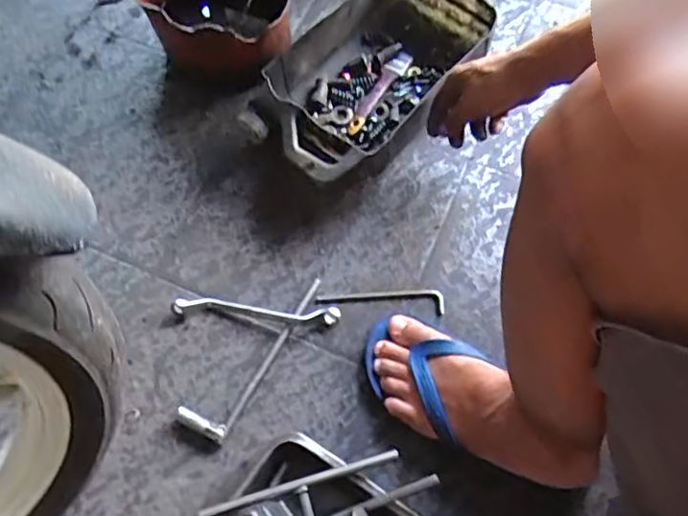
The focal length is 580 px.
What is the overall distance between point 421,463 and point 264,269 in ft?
0.930

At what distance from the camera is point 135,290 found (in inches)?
27.03

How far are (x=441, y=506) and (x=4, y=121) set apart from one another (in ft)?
2.381

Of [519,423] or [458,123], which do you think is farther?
[458,123]

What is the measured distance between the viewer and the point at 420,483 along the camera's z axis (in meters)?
0.539

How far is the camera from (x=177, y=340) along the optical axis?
66.7 centimetres

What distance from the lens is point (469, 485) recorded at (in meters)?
0.608

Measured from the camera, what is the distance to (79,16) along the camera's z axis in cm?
84.8

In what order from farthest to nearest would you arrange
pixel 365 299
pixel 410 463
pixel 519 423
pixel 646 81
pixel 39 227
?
pixel 365 299
pixel 410 463
pixel 519 423
pixel 39 227
pixel 646 81

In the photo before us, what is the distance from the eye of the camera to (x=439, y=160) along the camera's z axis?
2.421 feet

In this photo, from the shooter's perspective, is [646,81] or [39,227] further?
[39,227]

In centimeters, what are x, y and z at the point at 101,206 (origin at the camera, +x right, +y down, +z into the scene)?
(-30.4, -6.4, 72.2)

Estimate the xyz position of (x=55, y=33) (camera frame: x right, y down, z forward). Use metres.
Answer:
(-0.422, -0.329, 0.842)

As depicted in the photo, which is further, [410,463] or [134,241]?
[134,241]

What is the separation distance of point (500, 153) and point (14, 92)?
0.669 m

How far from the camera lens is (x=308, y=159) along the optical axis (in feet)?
2.147

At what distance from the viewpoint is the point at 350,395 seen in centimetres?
63.7

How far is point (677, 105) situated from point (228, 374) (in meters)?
0.533

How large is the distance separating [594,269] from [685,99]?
7.5cm

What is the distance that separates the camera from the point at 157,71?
0.812m

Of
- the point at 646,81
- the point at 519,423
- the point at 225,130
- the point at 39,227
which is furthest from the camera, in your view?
the point at 225,130

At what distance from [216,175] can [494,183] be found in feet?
1.149

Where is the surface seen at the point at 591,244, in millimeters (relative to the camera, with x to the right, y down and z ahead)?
(105, -6, 245)
